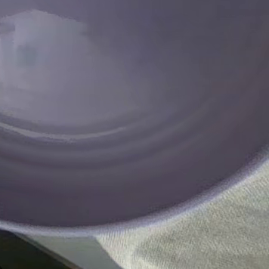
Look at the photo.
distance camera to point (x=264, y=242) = 6.0 in
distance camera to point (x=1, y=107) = 6.9 in
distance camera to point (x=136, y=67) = 6.4 in
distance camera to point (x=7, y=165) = 6.7 in
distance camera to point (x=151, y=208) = 5.8 in
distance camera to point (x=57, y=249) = 18.4 in
